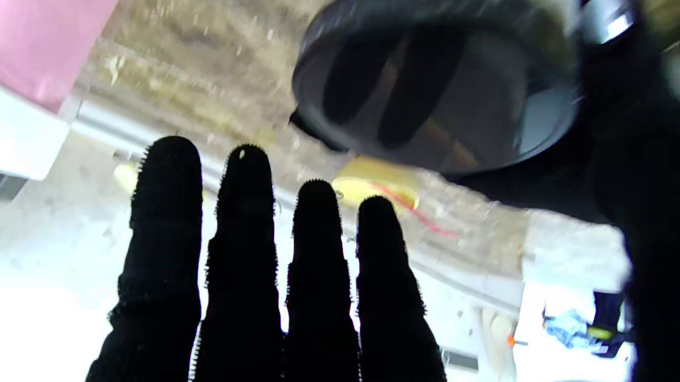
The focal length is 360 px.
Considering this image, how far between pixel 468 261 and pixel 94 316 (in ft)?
2.268

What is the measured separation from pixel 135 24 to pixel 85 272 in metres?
0.291

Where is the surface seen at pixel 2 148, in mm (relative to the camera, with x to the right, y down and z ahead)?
(-157, -20, 156)

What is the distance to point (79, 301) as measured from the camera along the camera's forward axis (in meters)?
0.379

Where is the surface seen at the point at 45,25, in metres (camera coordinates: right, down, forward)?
(-0.141, -0.080, 0.161)

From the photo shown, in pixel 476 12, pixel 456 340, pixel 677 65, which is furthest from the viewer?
pixel 456 340

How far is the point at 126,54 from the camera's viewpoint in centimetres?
30.3

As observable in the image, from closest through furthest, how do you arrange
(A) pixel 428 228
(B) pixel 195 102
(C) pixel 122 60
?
1. (C) pixel 122 60
2. (B) pixel 195 102
3. (A) pixel 428 228

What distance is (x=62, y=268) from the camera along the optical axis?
37.8 cm

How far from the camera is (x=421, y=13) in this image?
0.292 feet

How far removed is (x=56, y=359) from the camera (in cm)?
35.2

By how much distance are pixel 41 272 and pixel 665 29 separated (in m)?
0.536

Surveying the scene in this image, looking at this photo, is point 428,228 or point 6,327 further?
point 428,228

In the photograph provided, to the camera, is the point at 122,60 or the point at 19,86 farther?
the point at 122,60

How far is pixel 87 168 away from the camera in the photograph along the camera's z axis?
430mm

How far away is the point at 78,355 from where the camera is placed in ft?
1.196

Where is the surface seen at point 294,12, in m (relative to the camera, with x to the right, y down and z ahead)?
(-0.028, -0.107, 0.212)

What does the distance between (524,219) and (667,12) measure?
1.075ft

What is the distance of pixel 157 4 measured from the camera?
0.231 m

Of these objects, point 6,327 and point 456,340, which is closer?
point 6,327

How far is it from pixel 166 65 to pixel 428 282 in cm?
68.7

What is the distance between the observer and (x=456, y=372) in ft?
2.593

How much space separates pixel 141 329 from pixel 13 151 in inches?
5.80
